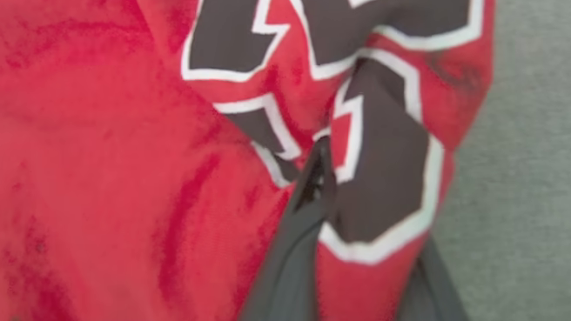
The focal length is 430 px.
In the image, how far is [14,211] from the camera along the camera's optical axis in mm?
135

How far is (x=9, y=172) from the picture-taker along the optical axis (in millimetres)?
135

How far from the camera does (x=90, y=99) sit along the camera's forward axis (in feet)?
0.45

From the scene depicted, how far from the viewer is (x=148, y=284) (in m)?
0.12

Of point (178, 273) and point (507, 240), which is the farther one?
point (507, 240)

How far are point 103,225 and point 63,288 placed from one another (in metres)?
0.02

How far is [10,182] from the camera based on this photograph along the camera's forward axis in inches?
5.30

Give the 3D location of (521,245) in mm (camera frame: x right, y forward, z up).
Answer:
(84, 144, -31)

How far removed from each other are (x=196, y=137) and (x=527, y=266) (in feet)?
0.40

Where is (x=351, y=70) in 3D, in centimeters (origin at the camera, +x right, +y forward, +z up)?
(1.2, 7.7, 1.7)

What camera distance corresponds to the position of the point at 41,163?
13.3 cm

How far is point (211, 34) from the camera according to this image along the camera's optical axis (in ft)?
0.34

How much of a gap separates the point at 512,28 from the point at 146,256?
148 millimetres

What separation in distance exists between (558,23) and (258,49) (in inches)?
4.95

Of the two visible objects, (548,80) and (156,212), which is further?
(548,80)

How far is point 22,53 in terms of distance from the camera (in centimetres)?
14.2

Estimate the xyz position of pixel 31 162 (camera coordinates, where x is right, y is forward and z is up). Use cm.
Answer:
(-7.3, 13.4, 0.0)

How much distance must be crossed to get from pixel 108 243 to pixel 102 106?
0.133ft

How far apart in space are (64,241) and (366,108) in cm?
10.3

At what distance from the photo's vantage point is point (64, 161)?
0.13m
